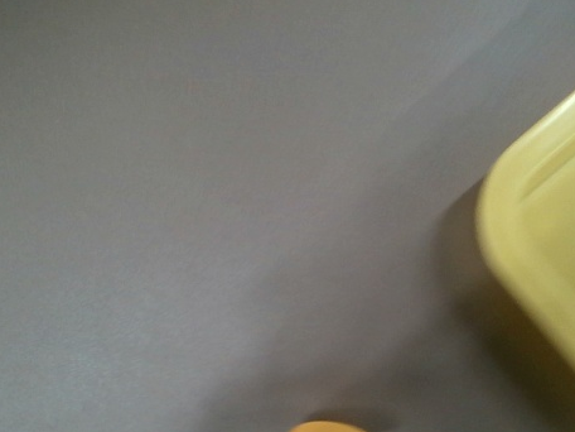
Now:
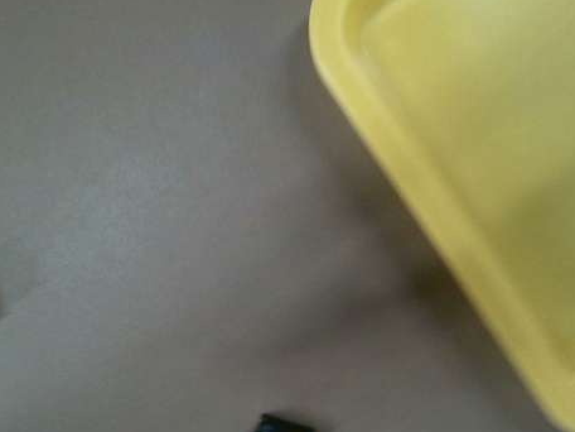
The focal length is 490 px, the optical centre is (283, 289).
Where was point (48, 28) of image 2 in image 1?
[182, 223]
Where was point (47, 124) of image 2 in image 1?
[177, 319]
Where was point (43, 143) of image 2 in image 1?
[172, 339]
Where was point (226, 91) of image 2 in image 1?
[374, 276]
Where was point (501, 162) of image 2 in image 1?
out of view
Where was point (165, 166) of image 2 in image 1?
[308, 357]
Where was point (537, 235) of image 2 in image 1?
out of view
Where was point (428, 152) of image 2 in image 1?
out of view
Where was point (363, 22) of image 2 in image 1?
[523, 201]
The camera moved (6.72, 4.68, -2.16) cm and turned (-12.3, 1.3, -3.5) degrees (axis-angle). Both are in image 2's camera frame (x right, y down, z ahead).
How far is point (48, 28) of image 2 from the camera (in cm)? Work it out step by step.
Same point in image 1: (182, 223)
Lens distortion: small
With the camera's turn undone = (182, 223) rotated by (12.3, -1.3, 3.5) degrees = (172, 103)
Parallax in x = 172 − 48 = 124 px
Pixels from centre = 172 − 283 = -111 px
Depth = (focal length × move right − pixels from centre × move ahead) / parallax = (490 × 6.72 − (-111) × (-2.16)) / 124 = (3292.8 − 239.76) / 124 = 3053.04 / 124 = 24.6 cm
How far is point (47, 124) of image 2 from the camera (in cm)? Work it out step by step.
Same point in image 1: (177, 319)
Lens distortion: small
With the camera's turn undone = (177, 319) rotated by (12.3, -1.3, 3.5) degrees = (166, 206)
Parallax in x = 166 − 47 = 119 px
Pixels from centre = 166 − 283 = -117 px
Depth = (focal length × move right − pixels from centre × move ahead) / parallax = (490 × 6.72 − (-117) × (-2.16)) / 119 = (3292.8 − 252.72) / 119 = 3040.08 / 119 = 25.5 cm
